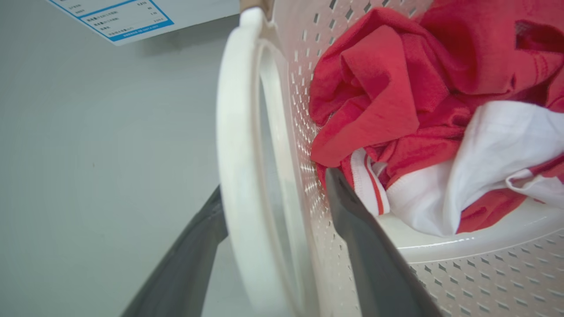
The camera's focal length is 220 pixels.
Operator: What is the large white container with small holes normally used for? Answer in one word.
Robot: Laundry
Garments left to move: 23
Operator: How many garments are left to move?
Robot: 23 garments
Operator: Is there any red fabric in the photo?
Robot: Yes, there is red fabric in view.
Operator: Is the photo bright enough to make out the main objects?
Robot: Yes, the lighting is bright enough to see the main objects clearly.
Operator: What's the range from the camera to pixel (x=193, y=80), in centimetres? Round it. Return JSON.
Robot: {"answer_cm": 26}
